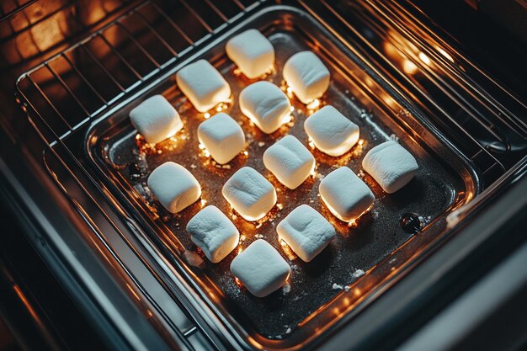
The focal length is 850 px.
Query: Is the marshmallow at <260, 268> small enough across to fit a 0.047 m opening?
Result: yep
